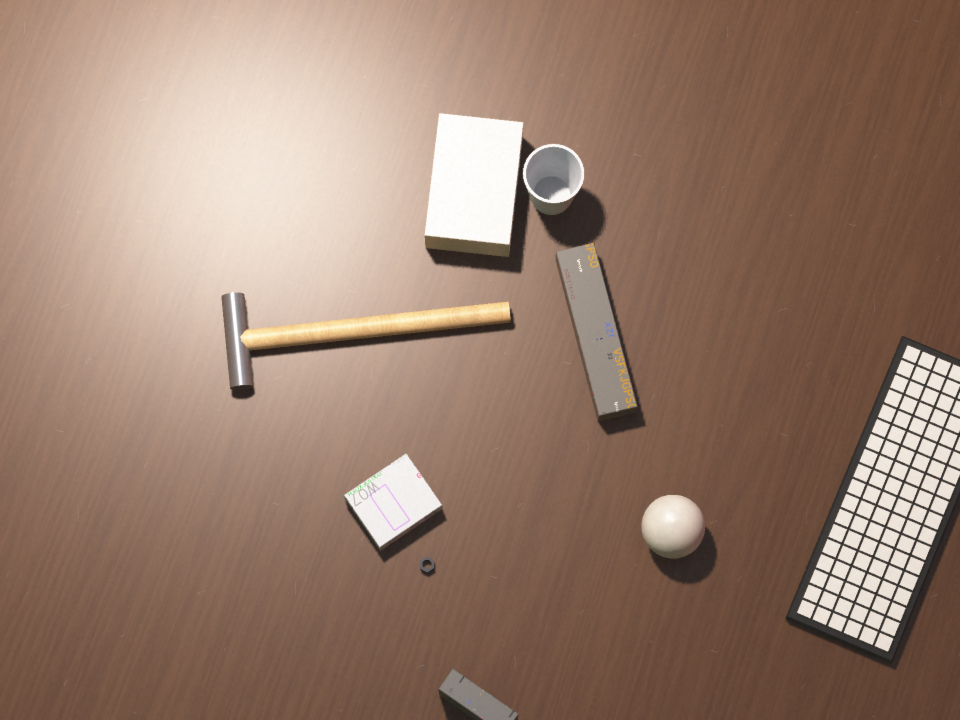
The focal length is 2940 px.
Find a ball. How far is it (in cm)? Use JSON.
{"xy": [673, 526], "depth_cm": 330.7}
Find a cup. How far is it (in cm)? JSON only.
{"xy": [553, 178], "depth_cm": 346.2}
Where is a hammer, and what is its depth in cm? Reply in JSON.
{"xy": [338, 330], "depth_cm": 340.2}
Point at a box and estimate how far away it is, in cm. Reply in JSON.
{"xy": [474, 699], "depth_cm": 327.0}
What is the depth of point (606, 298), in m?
3.40
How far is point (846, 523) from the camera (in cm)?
336.4
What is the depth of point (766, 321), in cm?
343.1
